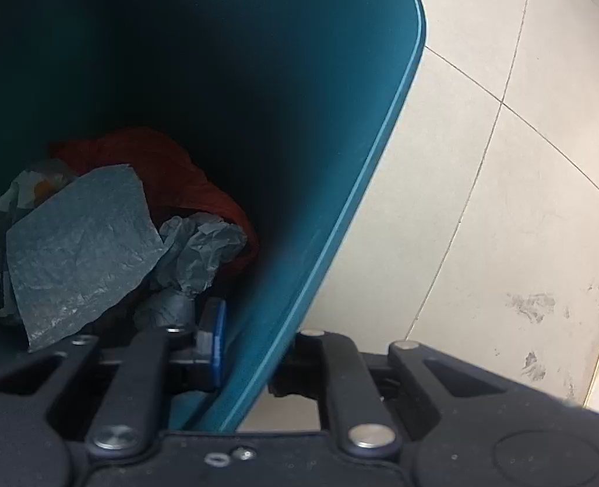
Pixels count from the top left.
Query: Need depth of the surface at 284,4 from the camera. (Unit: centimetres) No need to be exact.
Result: 16 centimetres.
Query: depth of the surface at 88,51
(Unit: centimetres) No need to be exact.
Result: 22 centimetres.
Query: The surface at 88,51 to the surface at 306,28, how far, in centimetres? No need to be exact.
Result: 14 centimetres.
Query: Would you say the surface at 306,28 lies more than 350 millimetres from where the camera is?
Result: No.
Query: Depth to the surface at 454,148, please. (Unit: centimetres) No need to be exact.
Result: 45 centimetres.
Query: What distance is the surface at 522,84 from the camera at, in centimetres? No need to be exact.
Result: 52 centimetres.
